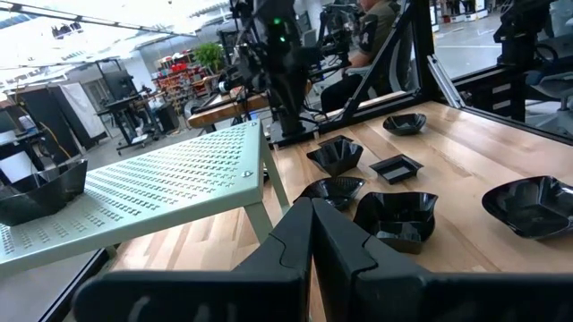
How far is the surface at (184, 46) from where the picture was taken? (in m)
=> 4.390
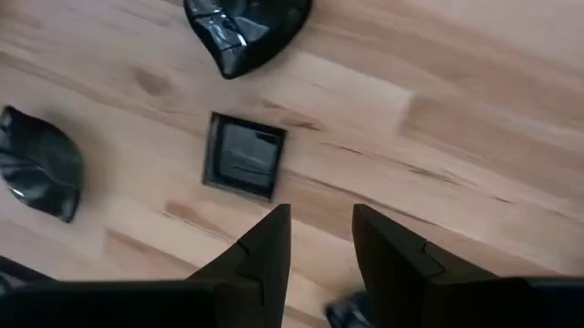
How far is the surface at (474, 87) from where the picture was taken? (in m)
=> 0.206
